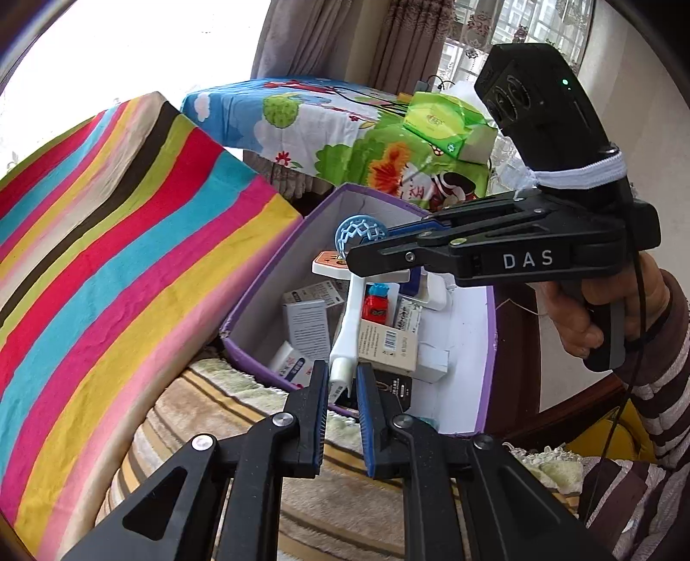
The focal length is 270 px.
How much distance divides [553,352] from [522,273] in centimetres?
121.9

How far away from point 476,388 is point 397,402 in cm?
19.6

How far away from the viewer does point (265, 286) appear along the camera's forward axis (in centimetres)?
25.8

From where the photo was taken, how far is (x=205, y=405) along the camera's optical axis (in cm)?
14.0

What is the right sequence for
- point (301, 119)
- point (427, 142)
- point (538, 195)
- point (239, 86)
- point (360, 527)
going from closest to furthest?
point (360, 527)
point (538, 195)
point (427, 142)
point (301, 119)
point (239, 86)

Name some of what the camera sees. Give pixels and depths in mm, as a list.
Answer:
- green tissue pack [444,121]: 316 mm
- open purple box [246,341]: 258 mm
- red toy [377,304]: 305 mm
- striped plush cushion [224,410]: 139 mm
- cartoon-print tablecloth [328,125]: 384 mm

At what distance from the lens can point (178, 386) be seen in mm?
161

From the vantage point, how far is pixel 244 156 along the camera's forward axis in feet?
2.846

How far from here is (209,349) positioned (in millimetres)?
214

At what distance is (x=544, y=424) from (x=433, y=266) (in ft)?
3.006

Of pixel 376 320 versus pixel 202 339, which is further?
pixel 376 320

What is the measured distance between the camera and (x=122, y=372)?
6.43 inches

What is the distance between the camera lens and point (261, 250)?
27.4 cm

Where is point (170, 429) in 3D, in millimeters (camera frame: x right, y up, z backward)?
(-102, -79, -122)

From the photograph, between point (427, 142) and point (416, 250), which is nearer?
point (416, 250)

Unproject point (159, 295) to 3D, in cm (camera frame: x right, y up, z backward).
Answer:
(-17.5, 0.3, -21.6)

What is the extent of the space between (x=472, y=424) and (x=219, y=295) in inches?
10.35

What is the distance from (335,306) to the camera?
32.9cm
